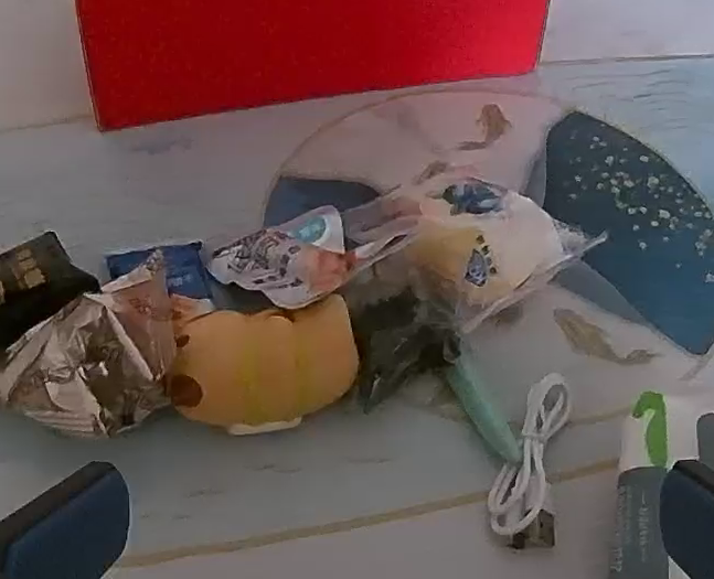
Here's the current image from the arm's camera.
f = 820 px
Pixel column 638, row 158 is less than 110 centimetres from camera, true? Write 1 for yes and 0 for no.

1

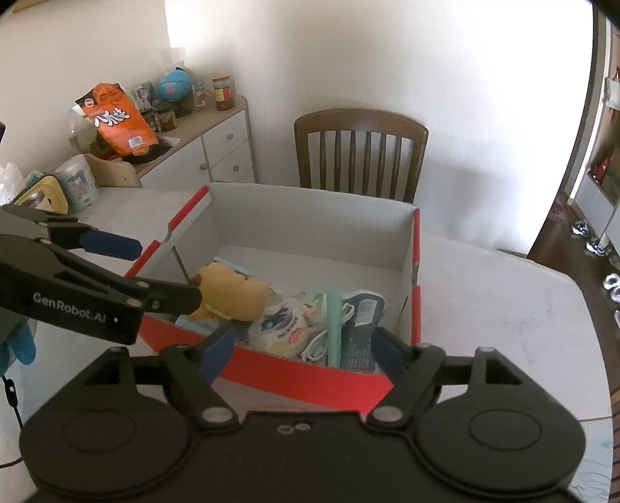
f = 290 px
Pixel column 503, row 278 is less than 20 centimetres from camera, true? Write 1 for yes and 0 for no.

0

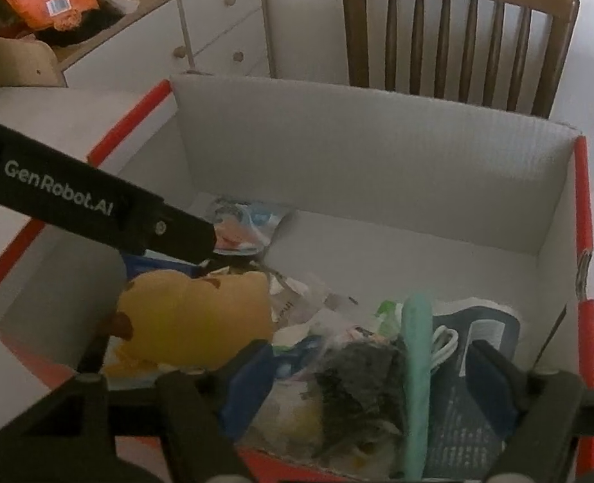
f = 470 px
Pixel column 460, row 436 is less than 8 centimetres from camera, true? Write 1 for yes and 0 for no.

0

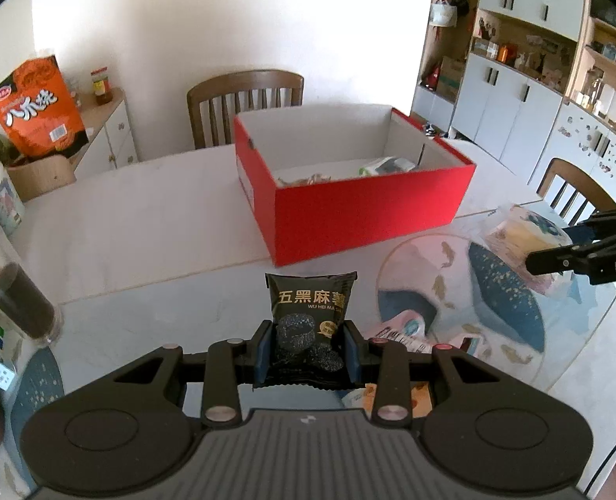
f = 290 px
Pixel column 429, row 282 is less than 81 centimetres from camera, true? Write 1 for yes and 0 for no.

1

